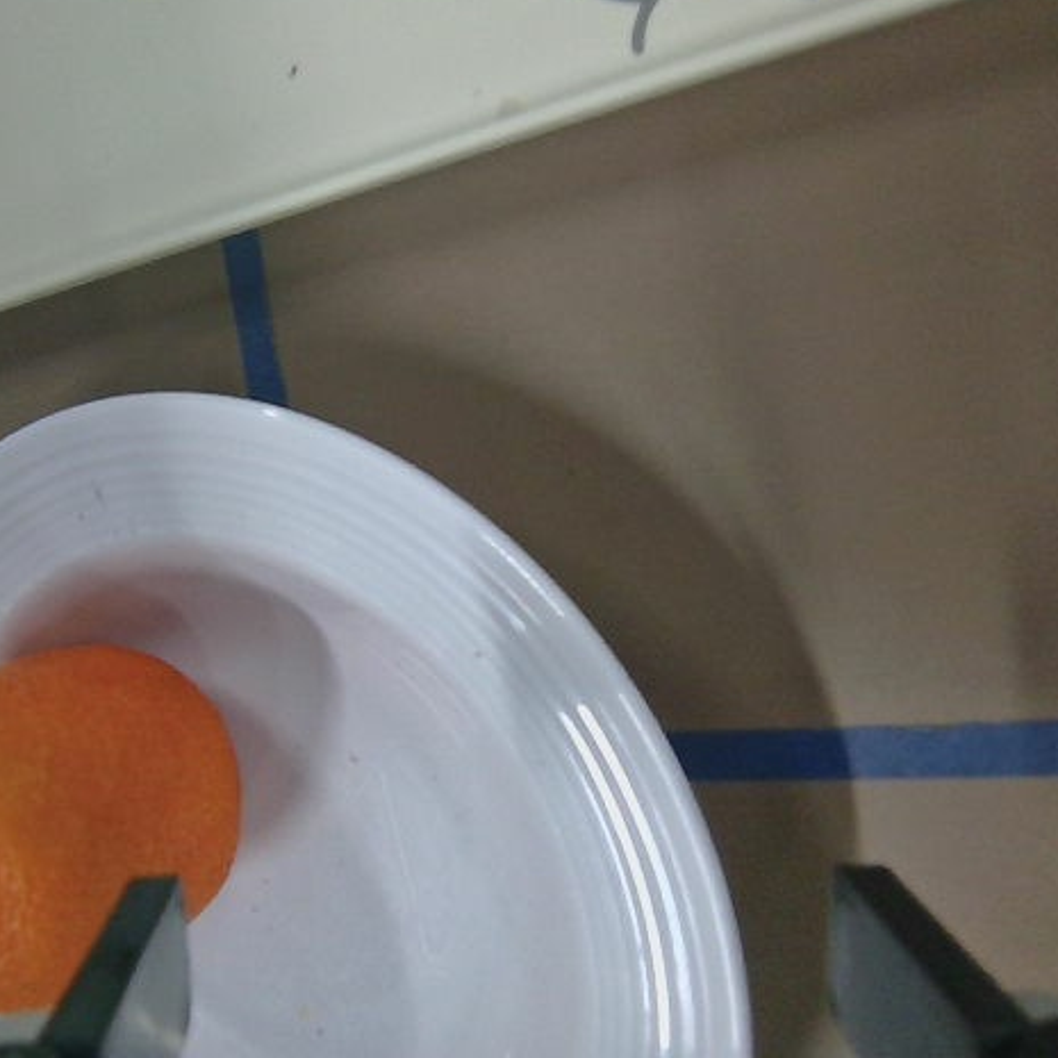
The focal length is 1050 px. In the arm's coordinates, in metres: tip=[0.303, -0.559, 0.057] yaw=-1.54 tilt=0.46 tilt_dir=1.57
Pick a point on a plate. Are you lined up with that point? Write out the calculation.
Plate: pixel (476, 870)
Where the gripper would land: (582, 815)
Error right in the picture ~ -0.029 m
Error up in the picture ~ -0.022 m
Picture right, in the arm's axes = (cos(yaw), sin(yaw)) = (cos(-1.54), sin(-1.54)) = (0.031, -1.000)
Picture up, in the arm's axes = (-sin(yaw), cos(yaw)) = (1.000, 0.031)
Move = error right * picture right + error up * picture up = -0.029 * (0.031, -1.000) + (-0.022) * (1.000, 0.031) = (-0.023, 0.028) m
New position = tip + move = (0.303, -0.559) + (-0.023, 0.028) = (0.280, -0.531) m
Length of the move = sqrt((-0.023)**2 + 0.028**2) = 0.036 m
Lined up (within 0.02 m)? 0.036 >= 0.02, so no
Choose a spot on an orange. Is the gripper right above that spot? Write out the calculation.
Orange: pixel (71, 774)
Where the gripper would land: (582, 815)
Error right in the picture ~ -0.093 m
Error up in the picture ~ 0.005 m
Picture right, in the arm's axes = (cos(yaw), sin(yaw)) = (cos(-1.54), sin(-1.54)) = (0.031, -1.000)
Picture up, in the arm's axes = (-sin(yaw), cos(yaw)) = (1.000, 0.031)
Move = error right * picture right + error up * picture up = -0.093 * (0.031, -1.000) + 0.005 * (1.000, 0.031) = (0.002, 0.093) m
New position = tip + move = (0.303, -0.559) + (0.002, 0.093) = (0.305, -0.466) m
Length of the move = sqrt(0.002**2 + 0.093**2) = 0.093 m
Lined up (within 0.02 m)? 0.093 >= 0.02, so no
